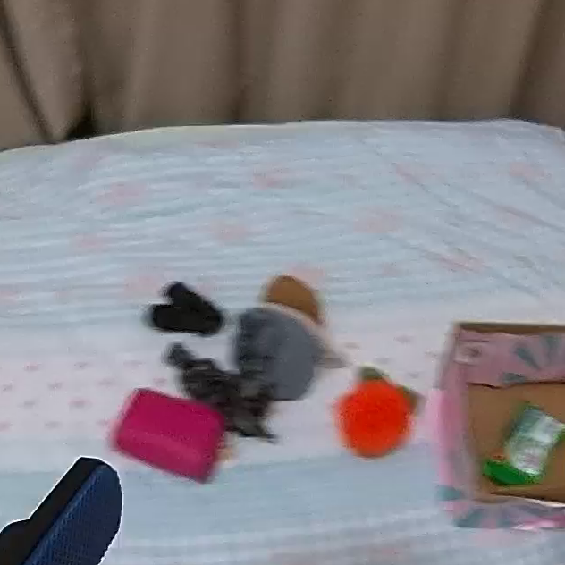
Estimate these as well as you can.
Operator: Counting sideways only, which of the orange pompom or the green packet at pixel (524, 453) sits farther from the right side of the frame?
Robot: The orange pompom.
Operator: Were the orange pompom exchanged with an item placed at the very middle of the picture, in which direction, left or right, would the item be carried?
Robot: Right.
